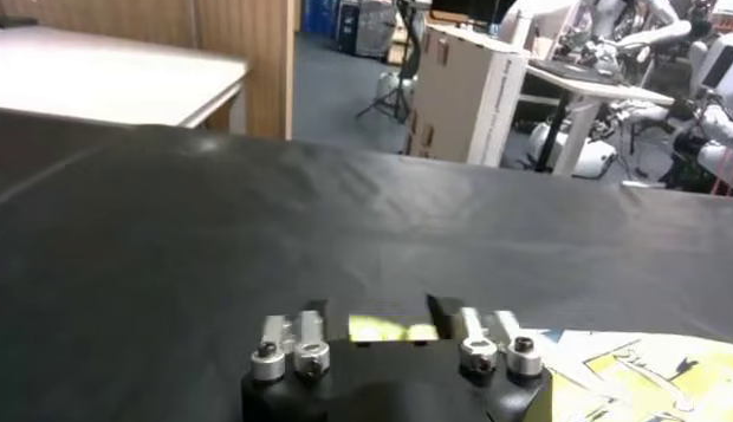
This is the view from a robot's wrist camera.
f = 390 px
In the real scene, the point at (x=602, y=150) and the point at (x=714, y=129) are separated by 1311 millimetres, point to point.
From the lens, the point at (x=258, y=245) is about 332 millimetres away.
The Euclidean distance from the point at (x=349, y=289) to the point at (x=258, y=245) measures 90 millimetres.
